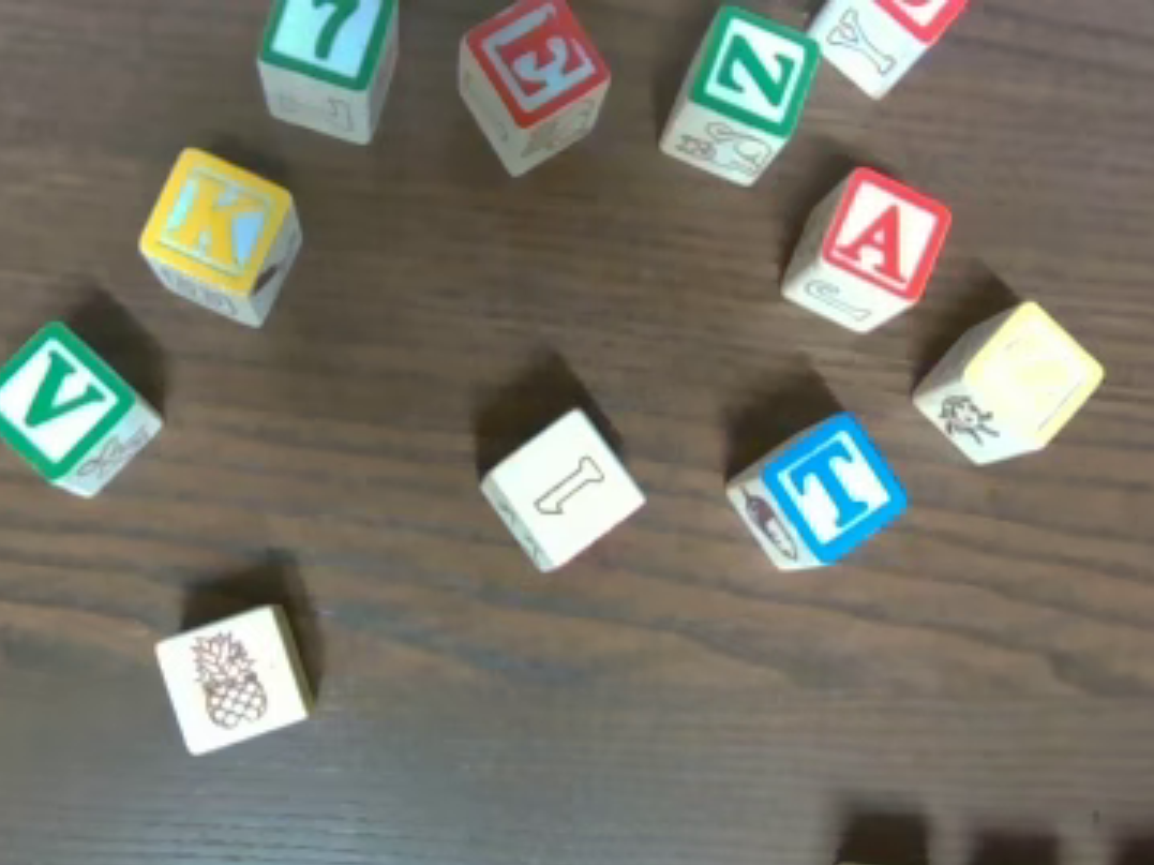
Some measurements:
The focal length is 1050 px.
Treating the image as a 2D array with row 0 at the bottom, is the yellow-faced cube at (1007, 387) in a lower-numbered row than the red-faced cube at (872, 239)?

yes

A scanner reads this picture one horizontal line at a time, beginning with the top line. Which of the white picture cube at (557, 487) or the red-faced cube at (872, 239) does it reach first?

the red-faced cube

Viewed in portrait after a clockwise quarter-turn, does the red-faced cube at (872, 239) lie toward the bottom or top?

bottom

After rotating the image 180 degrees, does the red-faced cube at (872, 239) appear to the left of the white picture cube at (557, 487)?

yes

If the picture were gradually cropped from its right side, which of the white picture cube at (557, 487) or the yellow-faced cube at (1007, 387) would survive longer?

the white picture cube

